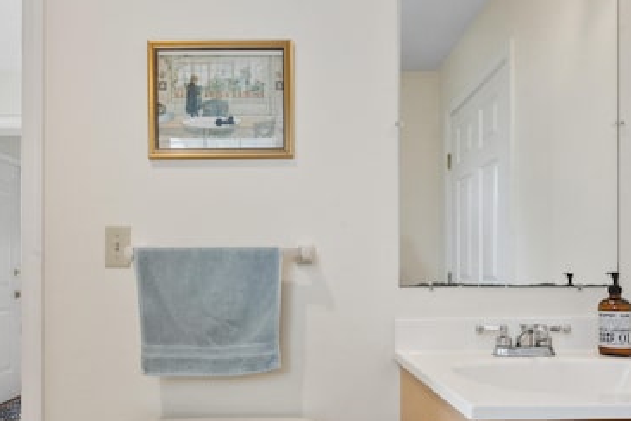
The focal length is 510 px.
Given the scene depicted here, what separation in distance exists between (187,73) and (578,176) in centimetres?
113

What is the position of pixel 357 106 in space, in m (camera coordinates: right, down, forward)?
(0.11, -0.28, 1.47)

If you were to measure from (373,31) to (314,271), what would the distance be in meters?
0.68

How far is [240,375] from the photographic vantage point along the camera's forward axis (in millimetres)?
1323

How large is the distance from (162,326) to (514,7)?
1.31m

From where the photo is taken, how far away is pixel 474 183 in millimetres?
1475

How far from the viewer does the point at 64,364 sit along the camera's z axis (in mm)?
1330

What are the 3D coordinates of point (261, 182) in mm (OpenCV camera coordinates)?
(-154, -73, 1432)

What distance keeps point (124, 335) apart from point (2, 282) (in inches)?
124

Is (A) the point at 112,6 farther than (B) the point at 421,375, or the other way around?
(A) the point at 112,6

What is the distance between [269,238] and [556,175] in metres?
0.82

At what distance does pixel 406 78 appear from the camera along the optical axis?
1.49 metres

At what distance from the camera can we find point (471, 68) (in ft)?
4.97

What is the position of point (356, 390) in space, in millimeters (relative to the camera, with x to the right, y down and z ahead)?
(111, 504, 1379)

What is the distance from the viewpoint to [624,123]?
5.02 feet

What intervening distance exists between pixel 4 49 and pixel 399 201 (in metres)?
2.71

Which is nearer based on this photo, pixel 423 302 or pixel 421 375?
pixel 421 375

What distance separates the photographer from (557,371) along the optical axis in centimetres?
124

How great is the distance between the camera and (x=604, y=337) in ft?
4.37

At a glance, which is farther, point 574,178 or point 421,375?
point 574,178

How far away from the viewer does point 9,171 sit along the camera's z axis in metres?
4.04
